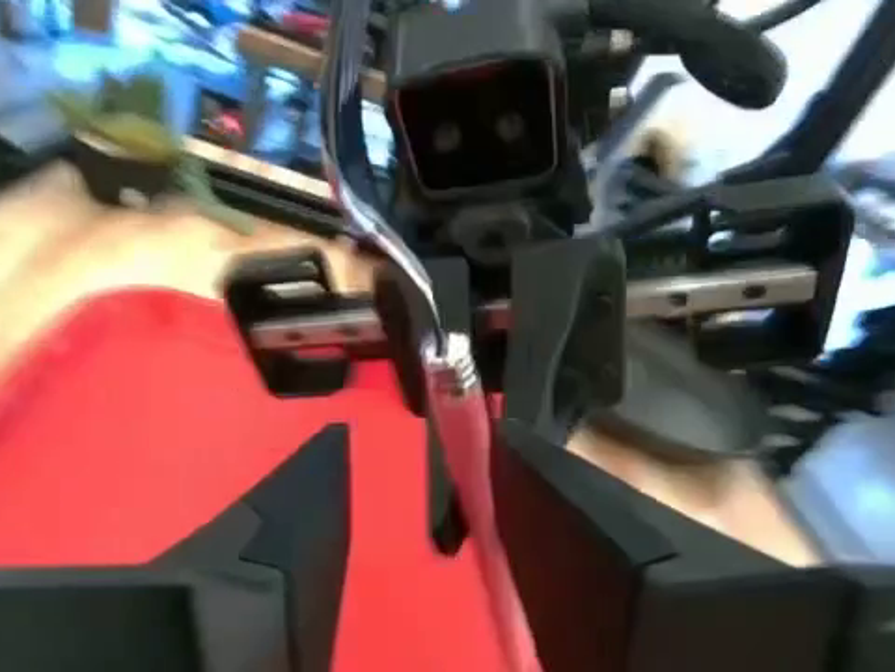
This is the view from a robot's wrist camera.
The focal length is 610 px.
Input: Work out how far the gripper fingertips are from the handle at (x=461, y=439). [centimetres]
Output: ~1.5 cm
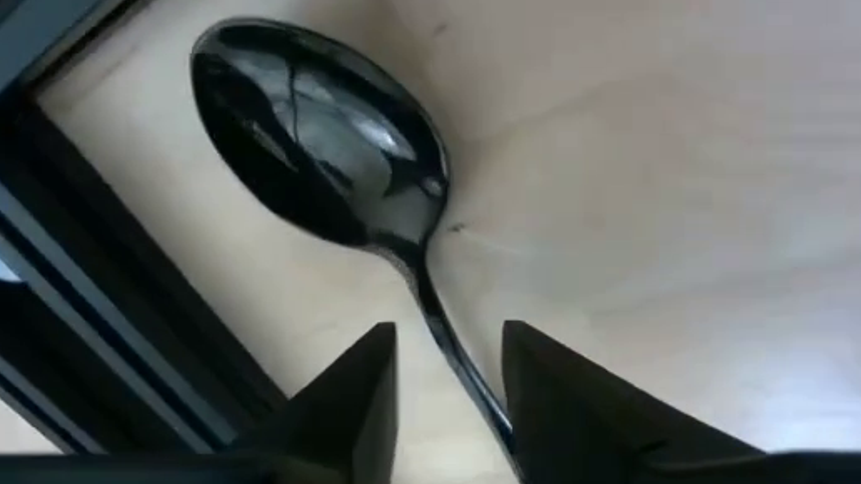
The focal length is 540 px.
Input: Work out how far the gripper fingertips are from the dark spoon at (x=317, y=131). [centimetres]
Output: ~4.9 cm
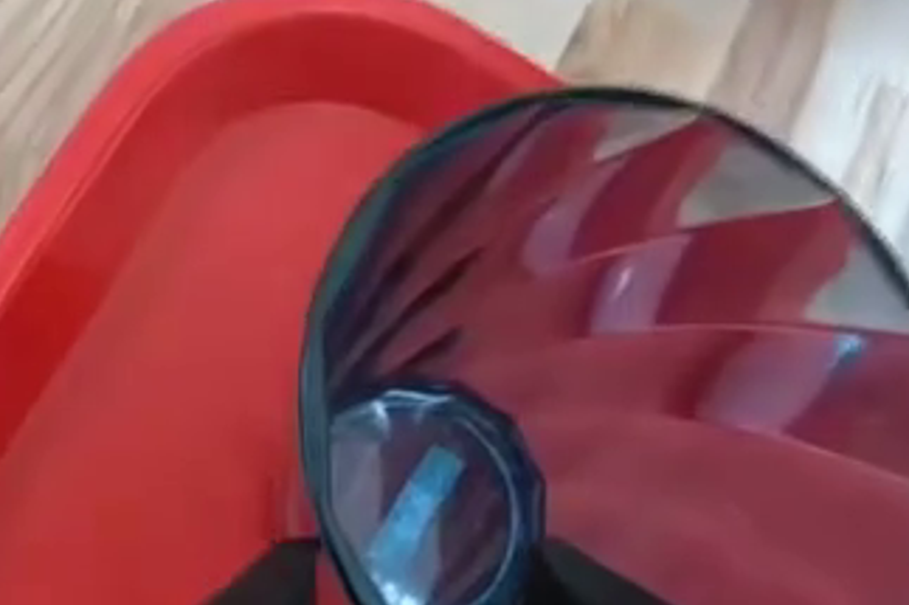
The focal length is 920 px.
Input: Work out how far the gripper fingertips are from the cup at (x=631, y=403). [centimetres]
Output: ~5.5 cm
